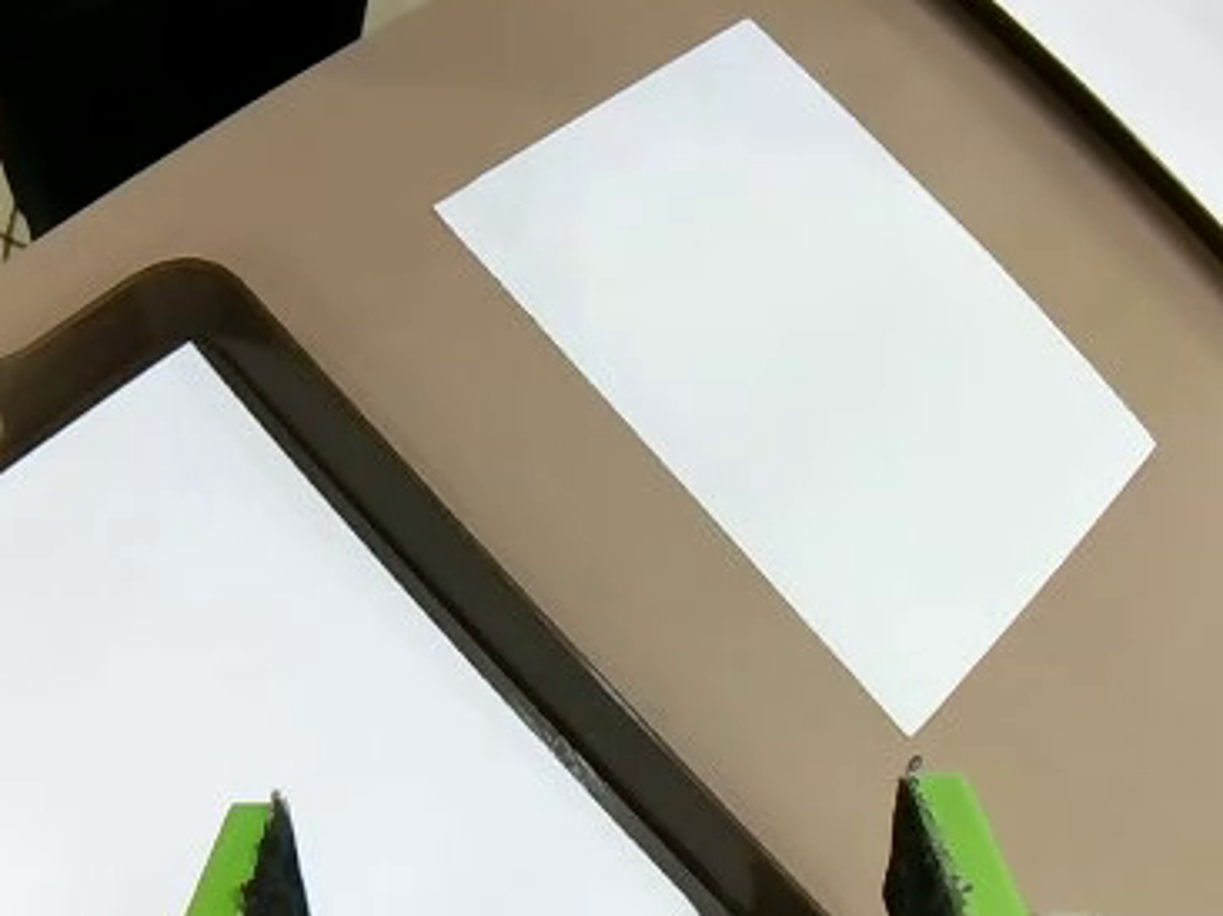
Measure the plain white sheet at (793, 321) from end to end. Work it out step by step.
Physical size: about 29.4 cm
Opposite edges: (600, 107), (1034, 590)
Apparent size = sqrt((1034 - 600)^2 + (590 - 107)^2) = 649 px
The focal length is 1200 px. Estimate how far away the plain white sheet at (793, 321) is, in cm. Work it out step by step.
Distance from the camera = focal length * physical size / apparent size = 1200 * 29.4 / 649 = 54.4 cm
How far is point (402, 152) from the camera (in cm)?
50.8
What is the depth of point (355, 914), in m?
0.396
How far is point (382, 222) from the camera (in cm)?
49.3
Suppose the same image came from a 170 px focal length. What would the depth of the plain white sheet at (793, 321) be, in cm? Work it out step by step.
Distance from the camera = focal length * physical size / apparent size = 170 * 29.4 / 649 = 7.7 cm
